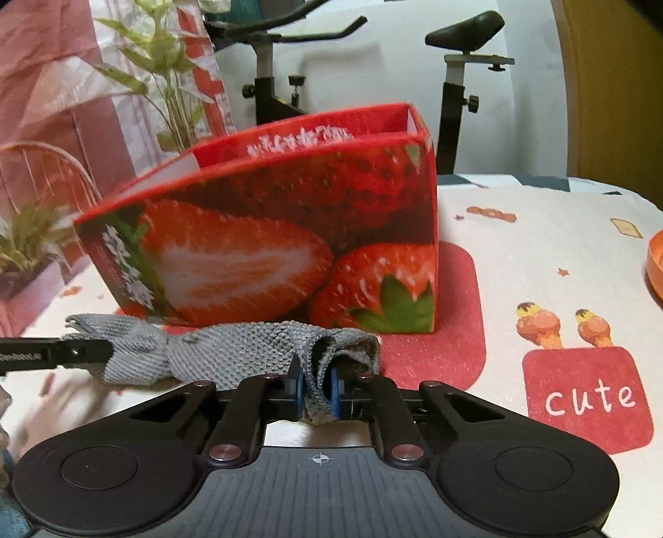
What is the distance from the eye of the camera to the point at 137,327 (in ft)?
0.740

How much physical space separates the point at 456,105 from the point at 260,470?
0.921 meters

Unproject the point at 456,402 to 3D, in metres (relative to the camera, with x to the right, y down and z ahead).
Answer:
(0.039, 0.032, 0.077)

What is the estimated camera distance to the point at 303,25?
0.903 metres

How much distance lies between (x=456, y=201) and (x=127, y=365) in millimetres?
393

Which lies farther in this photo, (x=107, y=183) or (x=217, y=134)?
(x=217, y=134)

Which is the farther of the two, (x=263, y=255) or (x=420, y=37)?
(x=420, y=37)

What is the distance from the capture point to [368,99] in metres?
0.992

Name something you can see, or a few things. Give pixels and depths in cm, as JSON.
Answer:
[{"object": "plant", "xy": [166, 74], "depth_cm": 57.4}, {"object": "box", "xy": [290, 239], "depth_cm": 17.7}]

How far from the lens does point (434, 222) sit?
15.0cm

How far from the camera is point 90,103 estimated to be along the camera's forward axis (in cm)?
41.6

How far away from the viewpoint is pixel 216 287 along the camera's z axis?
0.219 meters

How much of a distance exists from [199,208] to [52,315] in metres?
0.425

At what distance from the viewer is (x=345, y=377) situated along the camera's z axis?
10.2 cm

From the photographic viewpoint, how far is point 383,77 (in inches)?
36.22

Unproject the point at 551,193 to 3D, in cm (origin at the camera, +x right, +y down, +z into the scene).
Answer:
(32.5, -13.3, 32.1)

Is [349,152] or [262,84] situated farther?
[262,84]

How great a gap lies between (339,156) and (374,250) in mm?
55
